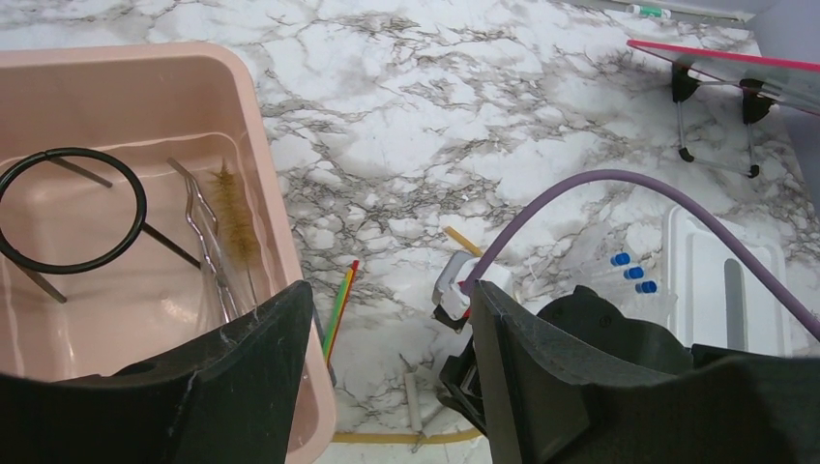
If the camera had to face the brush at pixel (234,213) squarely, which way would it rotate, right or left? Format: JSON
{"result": "left"}
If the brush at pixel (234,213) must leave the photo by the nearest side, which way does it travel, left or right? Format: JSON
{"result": "left"}
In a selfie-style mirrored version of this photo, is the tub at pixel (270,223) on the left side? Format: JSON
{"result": "no"}
